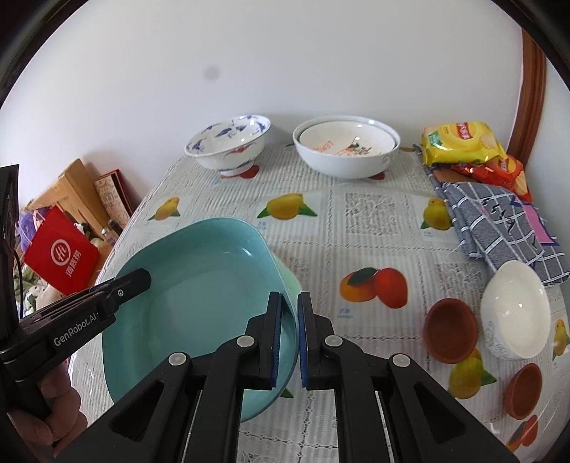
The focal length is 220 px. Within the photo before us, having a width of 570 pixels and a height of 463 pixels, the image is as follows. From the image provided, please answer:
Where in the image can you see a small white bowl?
(514, 310)

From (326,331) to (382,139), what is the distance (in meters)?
0.403

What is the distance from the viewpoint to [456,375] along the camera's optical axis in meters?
0.152

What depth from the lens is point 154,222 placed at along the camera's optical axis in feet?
1.201

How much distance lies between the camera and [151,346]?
12.9cm

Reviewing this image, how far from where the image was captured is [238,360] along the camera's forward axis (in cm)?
6.5

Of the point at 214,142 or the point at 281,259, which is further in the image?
the point at 214,142

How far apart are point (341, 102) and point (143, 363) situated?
53.3cm

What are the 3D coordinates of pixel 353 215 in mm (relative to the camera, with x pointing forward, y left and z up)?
(310, -93, 40)

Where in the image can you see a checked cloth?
[499,221]

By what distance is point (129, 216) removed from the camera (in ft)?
2.183

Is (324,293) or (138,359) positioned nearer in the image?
(138,359)

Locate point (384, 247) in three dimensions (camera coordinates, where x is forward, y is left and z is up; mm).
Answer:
(269, -125, -6)

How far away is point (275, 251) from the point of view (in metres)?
0.288

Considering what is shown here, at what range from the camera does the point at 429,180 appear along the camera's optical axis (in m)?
0.343

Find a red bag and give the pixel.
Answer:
(60,253)

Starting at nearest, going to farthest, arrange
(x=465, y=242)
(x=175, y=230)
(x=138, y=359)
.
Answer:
(x=138, y=359), (x=465, y=242), (x=175, y=230)

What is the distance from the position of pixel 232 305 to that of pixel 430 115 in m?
0.549

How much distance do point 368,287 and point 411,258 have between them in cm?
7.5

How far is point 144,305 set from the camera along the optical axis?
14.2 cm
